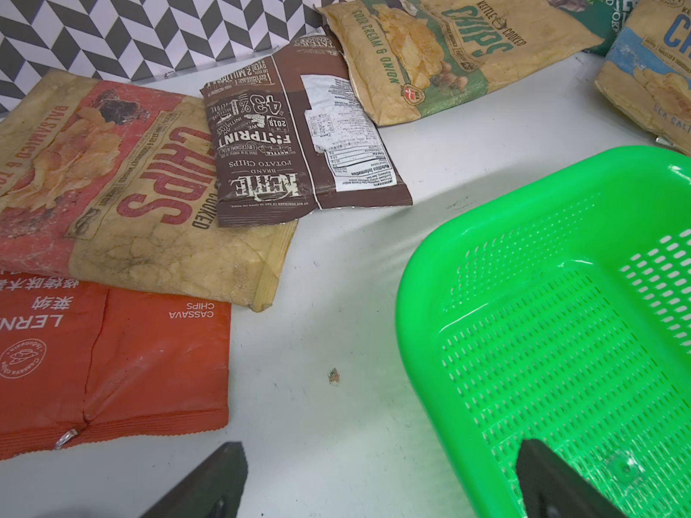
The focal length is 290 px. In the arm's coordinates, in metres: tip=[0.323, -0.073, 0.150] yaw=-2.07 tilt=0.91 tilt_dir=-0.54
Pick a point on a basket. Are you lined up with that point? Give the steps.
Basket: at (580, 304)
Where the gripper would land if it went straight down: (355, 434)
Offset right in the image ≈ 0.201 m
Offset up in the image ≈ 0.098 m
Image right, in the arm's axes = (cos(yaw), sin(yaw)) = (cos(-2.07), sin(-2.07)) = (-0.479, -0.878)
Image up, in the arm's axes = (-sin(yaw), cos(yaw)) = (0.878, -0.479)
Move = offset right × image right + offset up × image up = 0.201 × (-0.479, -0.878) + 0.098 × (0.878, -0.479) = (-0.010, -0.223) m
New position = tip + move = (0.323, -0.073) + (-0.010, -0.223) = (0.313, -0.296) m
Distance to move = √((-0.010)² + (-0.223)²) = 0.223 m
Lined up (within 0.02 m)? 0.223 ≥ 0.02, so no
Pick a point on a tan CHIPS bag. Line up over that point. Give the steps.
Tan CHIPS bag: at (78, 193)
Where the gripper would land if it went straight down: (355, 434)
Offset right in the image ≈ -0.221 m
Offset up in the image ≈ 0.159 m
Image right, in the arm's axes = (cos(yaw), sin(yaw)) = (cos(-2.07), sin(-2.07)) = (-0.479, -0.878)
Image up, in the arm's axes = (-sin(yaw), cos(yaw)) = (0.878, -0.479)
Move = offset right × image right + offset up × image up = -0.221 × (-0.479, -0.878) + 0.159 × (0.878, -0.479) = (0.245, 0.118) m
New position = tip + move = (0.323, -0.073) + (0.245, 0.118) = (0.568, 0.045) m
Distance to move = √(0.245² + 0.118²) = 0.272 m
Lined up to begin with (within 0.02 m)? 0.272 ≥ 0.02, so no
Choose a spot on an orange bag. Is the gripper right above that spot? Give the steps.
Orange bag: at (31, 341)
Where the gripper would land if it went straight down: (355, 434)
Offset right in the image ≈ -0.220 m
Offset up in the image ≈ 0.053 m
Image right, in the arm's axes = (cos(yaw), sin(yaw)) = (cos(-2.07), sin(-2.07)) = (-0.479, -0.878)
Image up, in the arm's axes = (-sin(yaw), cos(yaw)) = (0.878, -0.479)
Move = offset right × image right + offset up × image up = -0.220 × (-0.479, -0.878) + 0.053 × (0.878, -0.479) = (0.152, 0.168) m
New position = tip + move = (0.323, -0.073) + (0.152, 0.168) = (0.475, 0.095) m
Distance to move = √(0.152² + 0.168²) = 0.227 m
Lined up (within 0.02 m)? 0.227 ≥ 0.02, so no
